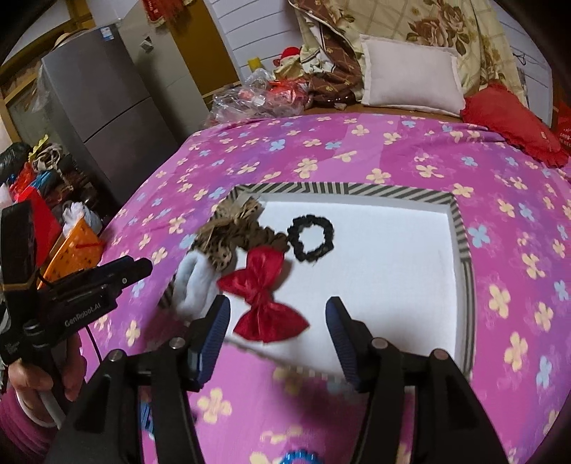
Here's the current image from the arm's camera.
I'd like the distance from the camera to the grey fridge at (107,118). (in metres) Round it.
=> 0.79 metres.
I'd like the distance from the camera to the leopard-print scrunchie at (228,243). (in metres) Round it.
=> 0.28 metres.
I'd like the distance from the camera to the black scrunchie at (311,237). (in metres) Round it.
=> 0.27 metres.
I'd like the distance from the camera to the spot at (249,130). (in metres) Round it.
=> 0.65 metres.
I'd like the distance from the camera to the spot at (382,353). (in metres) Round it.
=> 0.07 metres.
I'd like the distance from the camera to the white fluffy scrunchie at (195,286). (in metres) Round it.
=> 0.23 metres.
